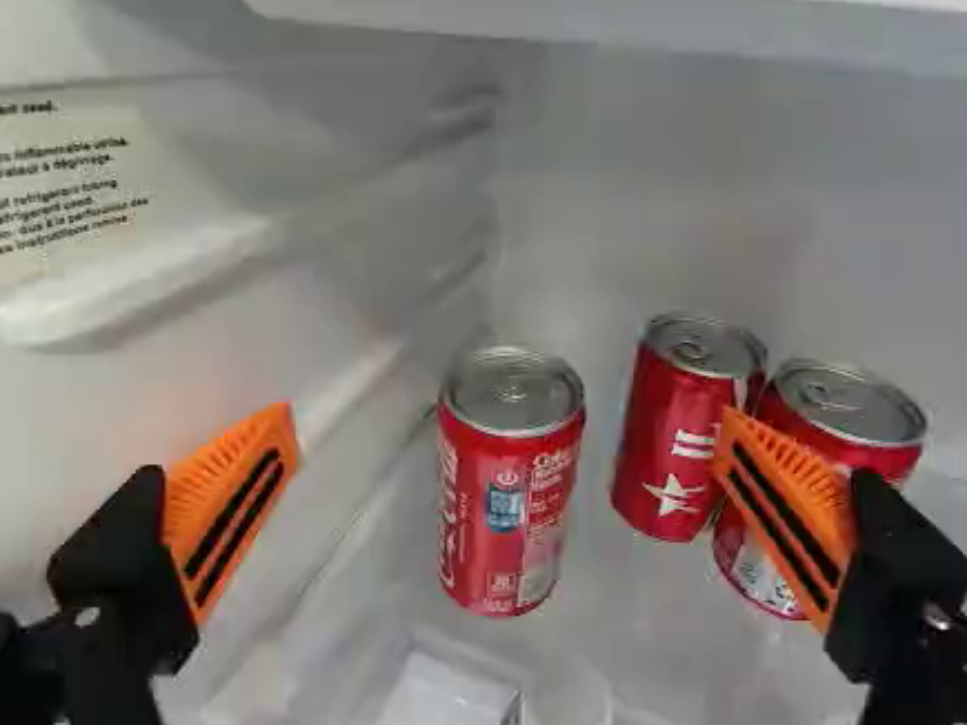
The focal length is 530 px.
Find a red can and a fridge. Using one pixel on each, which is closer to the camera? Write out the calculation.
Red can: pixel (696, 365), depth ≈ 22.3 cm
Fridge: pixel (232, 78), depth ≈ 14.3 cm
Depths: 14.3 < 22.3
Answer: fridge
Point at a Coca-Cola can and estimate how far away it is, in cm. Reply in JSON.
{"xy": [839, 410], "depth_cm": 20.4}
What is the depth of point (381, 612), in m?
0.30
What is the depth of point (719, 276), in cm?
35.5
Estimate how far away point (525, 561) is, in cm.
20.5
